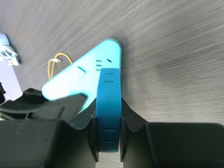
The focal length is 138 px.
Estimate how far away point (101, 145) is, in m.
0.10
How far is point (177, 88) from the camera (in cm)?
16.7
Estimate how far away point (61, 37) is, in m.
0.30
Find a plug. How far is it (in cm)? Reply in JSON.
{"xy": [108, 87], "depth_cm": 10.0}
